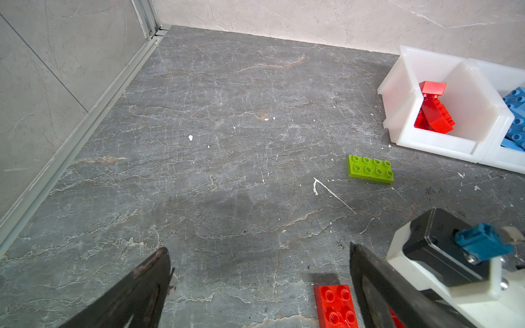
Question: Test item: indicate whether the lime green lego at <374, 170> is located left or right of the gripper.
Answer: Right

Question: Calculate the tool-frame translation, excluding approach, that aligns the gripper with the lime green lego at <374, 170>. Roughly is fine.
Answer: 17 cm right / 5 cm down

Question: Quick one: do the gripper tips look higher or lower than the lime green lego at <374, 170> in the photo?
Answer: Lower

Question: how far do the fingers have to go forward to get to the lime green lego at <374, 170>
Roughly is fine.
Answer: About 17 cm

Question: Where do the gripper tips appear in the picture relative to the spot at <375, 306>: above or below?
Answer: Above

